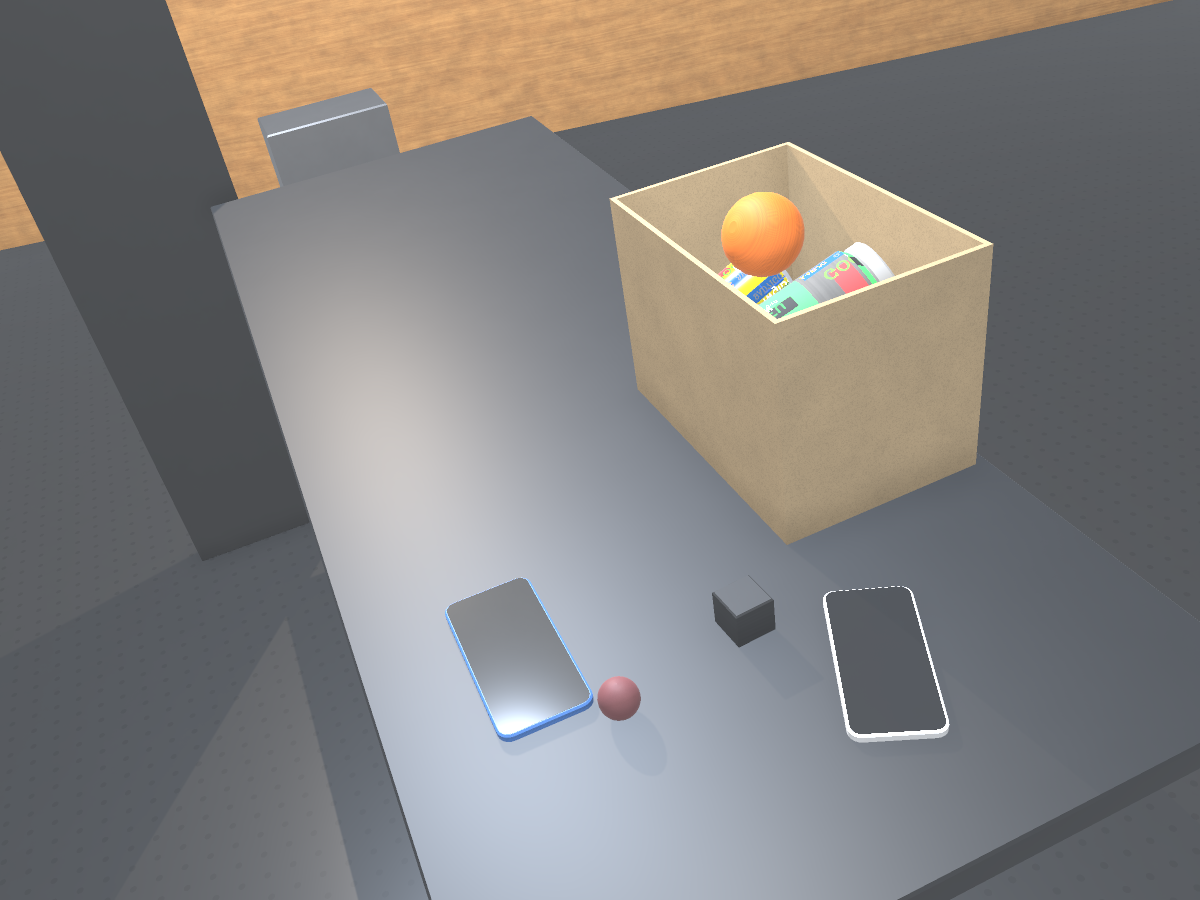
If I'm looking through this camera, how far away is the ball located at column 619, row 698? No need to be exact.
~77cm
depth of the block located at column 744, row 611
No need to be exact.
~81cm
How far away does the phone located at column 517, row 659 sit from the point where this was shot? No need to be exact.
~84cm
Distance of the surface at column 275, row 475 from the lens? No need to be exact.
~212cm
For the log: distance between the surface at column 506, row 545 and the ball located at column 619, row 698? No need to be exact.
~24cm
